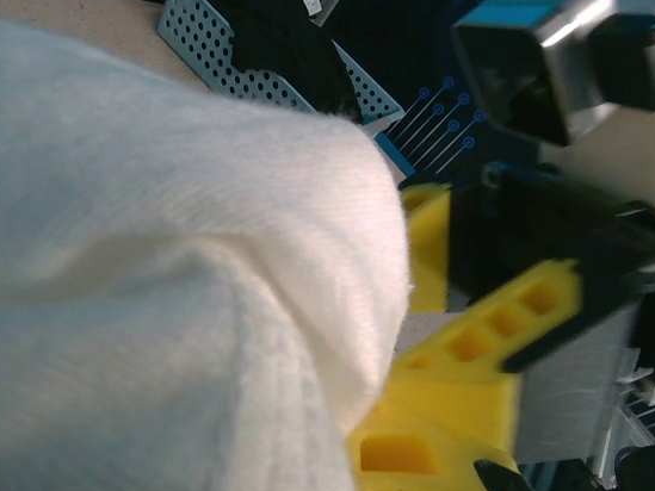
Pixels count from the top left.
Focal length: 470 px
Operator: How much extra depth does point [439, 192] have over point [640, 124]?
Robot: ~4.3 centimeters
Operator: Please tell me the depth of point [488, 267] as seen from the camera.
Robot: ~19.6 centimeters
Operator: What's the distance to point [408, 61] from the camera position?
Robot: ~75.4 centimeters
